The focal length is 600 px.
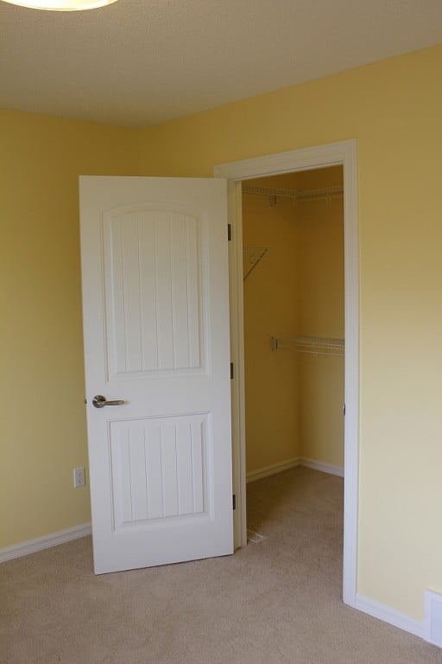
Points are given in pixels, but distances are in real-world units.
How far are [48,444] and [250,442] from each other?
157cm

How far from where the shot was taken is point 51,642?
2.53 metres

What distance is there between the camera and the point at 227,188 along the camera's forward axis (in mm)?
3211

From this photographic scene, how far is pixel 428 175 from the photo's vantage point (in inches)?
94.3

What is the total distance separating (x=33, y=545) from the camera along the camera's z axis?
11.1 ft

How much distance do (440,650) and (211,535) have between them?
1.26 m

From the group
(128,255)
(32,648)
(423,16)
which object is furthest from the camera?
(128,255)

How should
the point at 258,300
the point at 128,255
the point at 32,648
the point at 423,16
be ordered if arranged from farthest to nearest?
the point at 258,300 > the point at 128,255 > the point at 32,648 > the point at 423,16

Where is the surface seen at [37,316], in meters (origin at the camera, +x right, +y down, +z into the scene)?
(-1.03, -0.08, 3.35)

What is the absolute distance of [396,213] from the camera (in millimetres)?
2508

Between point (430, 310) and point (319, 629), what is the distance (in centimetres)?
144

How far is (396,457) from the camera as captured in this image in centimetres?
258

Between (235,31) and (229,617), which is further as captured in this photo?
(229,617)

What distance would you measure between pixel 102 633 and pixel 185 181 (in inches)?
84.8

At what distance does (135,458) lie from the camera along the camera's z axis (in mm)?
3125

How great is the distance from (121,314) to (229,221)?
77cm

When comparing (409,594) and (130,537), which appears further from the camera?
(130,537)

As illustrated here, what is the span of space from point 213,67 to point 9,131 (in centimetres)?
126

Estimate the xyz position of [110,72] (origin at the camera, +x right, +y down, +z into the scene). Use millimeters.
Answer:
(-482, -1137, 2621)

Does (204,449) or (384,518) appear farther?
(204,449)

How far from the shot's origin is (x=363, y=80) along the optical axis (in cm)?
258

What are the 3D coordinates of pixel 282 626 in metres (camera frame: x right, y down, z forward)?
(0.27, 1.28, 2.61)

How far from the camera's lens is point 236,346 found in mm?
3301
